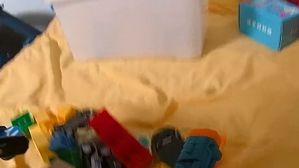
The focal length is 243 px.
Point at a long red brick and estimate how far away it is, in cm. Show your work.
Pixel: (119, 139)
Endpoints: (110, 150), (129, 132)
Size in the image = sqrt((129 - 110)^2 + (150 - 132)^2) = 26 px
Real size: about 2.5 cm
Distance from the camera = focal length * real size / size in the image = 243 * 2.5 / 26 = 23.4 cm
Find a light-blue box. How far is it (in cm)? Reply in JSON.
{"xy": [272, 21], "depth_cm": 37.0}
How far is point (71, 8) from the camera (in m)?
0.334
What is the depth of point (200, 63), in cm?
37.1
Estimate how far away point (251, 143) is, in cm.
24.8
